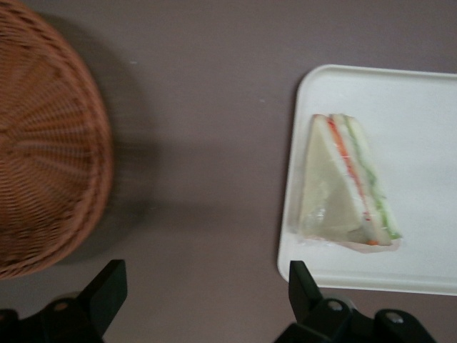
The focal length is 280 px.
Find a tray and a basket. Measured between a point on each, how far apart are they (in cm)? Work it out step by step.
Tray: pixel (405, 110), depth ≈ 31.3 cm
Basket: pixel (56, 148), depth ≈ 30.8 cm
Gap across the image ≈ 39.7 cm
Depth gap = 31.3 - 30.8 = 0.5 cm
Total distance = sqrt(gap across the image^2 + depth gap^2) = sqrt(39.7^2 + 0.5^2) = 39.7 cm
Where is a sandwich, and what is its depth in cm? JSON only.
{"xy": [345, 206], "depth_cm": 27.6}
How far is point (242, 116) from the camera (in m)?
0.317
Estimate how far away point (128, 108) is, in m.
0.313
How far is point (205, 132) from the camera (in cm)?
32.0
